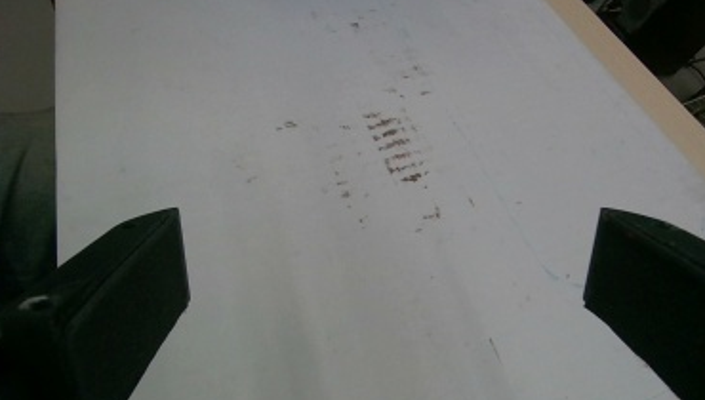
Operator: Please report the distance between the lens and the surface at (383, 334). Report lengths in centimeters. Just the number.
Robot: 25.1
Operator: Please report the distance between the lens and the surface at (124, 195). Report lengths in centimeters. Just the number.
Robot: 26.9
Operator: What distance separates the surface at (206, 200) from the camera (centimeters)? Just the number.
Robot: 27.7
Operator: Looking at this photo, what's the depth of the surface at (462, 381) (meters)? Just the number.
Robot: 0.244
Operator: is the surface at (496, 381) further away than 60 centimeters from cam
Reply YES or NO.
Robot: NO
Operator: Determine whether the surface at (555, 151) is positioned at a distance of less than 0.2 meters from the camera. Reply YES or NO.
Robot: NO
